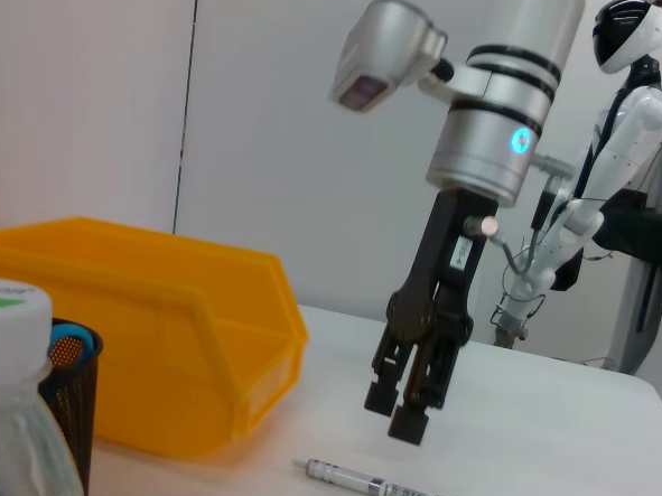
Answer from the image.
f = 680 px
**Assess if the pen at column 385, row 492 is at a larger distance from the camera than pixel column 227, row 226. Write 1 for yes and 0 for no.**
0

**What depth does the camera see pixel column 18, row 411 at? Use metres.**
Roughly 0.163 metres

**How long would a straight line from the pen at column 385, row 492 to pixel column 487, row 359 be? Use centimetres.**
Roughly 34.3 centimetres

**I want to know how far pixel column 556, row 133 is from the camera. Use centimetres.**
Roughly 233.0 centimetres

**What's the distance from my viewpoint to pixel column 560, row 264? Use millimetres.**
Roughly 1920 millimetres

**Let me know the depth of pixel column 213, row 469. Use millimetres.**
Roughly 439 millimetres

